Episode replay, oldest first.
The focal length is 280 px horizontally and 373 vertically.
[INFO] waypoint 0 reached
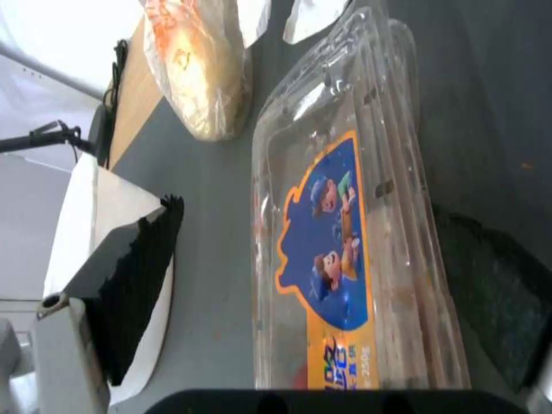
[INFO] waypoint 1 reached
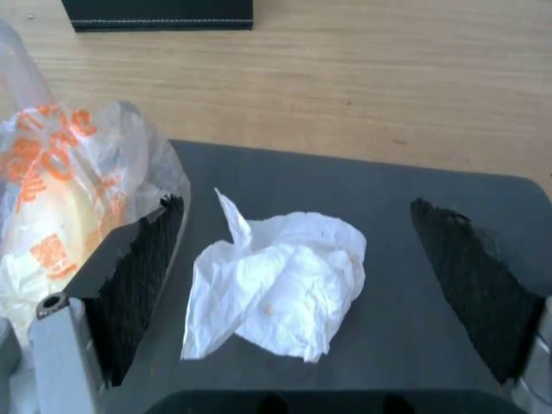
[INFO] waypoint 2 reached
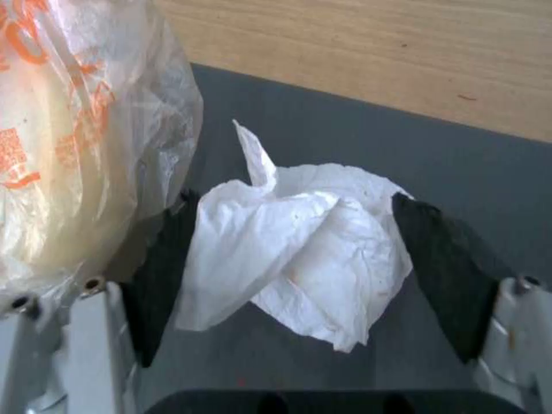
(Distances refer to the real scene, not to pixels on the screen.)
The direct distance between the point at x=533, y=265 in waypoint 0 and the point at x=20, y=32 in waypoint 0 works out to 39.0 inches.
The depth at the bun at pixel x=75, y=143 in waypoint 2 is 3.5 inches.
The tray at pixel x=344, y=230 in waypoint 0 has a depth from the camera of 4.7 inches.
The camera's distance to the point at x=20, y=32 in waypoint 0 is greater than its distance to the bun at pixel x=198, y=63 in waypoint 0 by 18.4 inches.
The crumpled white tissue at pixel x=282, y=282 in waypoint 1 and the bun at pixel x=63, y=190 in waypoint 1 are 4.1 inches apart.
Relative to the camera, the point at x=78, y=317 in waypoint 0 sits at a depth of 2.7 inches.
